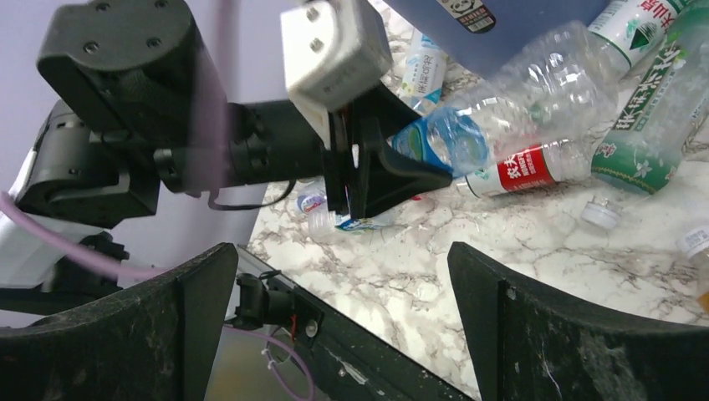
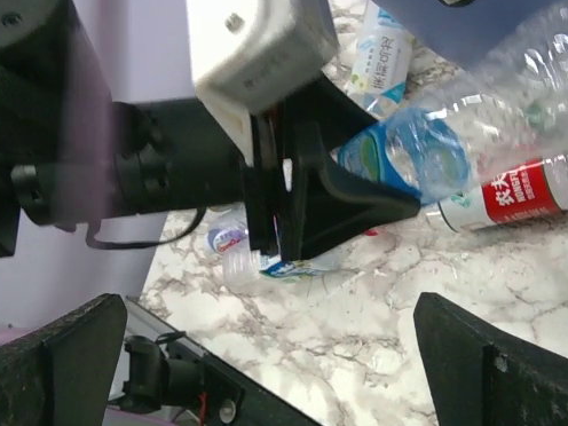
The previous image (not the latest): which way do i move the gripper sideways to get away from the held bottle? left
